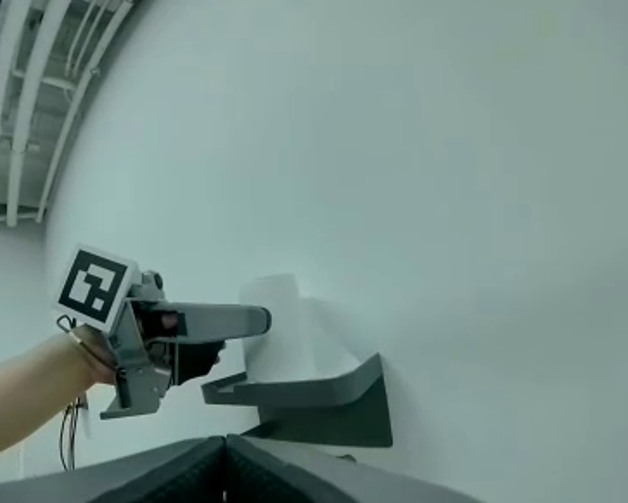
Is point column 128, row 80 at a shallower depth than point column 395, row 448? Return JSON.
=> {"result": false}
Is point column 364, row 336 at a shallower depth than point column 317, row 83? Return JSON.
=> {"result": true}
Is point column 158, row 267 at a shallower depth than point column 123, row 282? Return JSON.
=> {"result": false}
